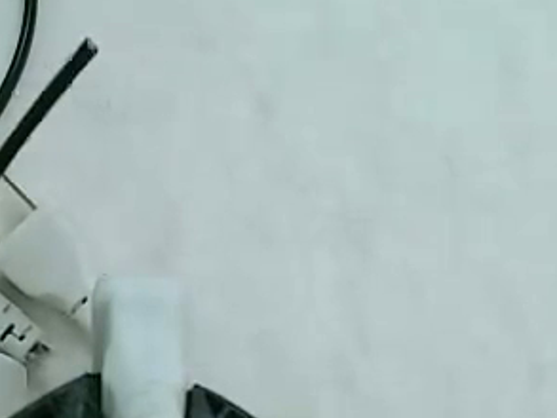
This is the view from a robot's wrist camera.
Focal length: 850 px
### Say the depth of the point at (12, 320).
19 cm or so.

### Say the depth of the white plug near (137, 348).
12 cm or so.

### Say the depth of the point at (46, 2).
23 cm or so.

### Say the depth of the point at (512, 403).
19 cm or so.

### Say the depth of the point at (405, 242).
21 cm or so.

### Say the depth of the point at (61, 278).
19 cm or so.

